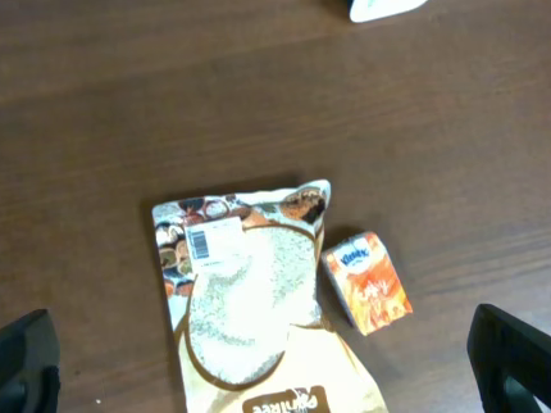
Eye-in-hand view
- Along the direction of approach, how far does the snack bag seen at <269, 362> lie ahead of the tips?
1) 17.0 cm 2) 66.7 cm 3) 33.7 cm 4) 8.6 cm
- 1
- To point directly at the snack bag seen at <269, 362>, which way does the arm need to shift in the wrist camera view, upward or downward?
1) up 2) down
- 2
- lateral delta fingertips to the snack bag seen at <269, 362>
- right by 0.4 cm
